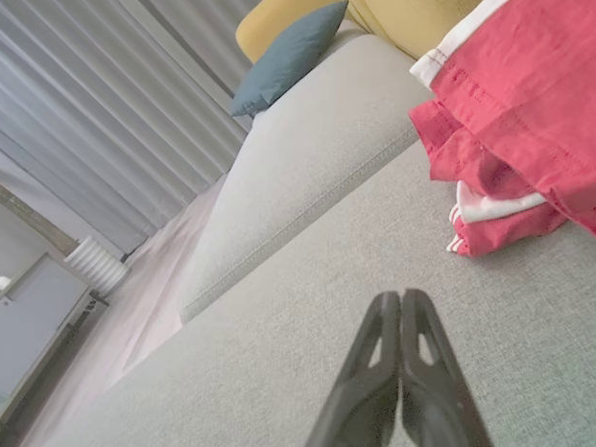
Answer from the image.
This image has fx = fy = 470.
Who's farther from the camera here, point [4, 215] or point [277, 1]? Point [4, 215].
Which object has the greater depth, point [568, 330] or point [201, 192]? Point [201, 192].
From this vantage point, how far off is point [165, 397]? ~0.40 metres.
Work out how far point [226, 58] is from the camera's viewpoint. ~3.80 metres.
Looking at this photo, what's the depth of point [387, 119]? ~0.67 metres.
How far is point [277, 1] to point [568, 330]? ~2.92 metres.
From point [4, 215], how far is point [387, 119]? ~3.63 metres.
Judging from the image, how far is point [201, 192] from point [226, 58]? ~1.09 metres.
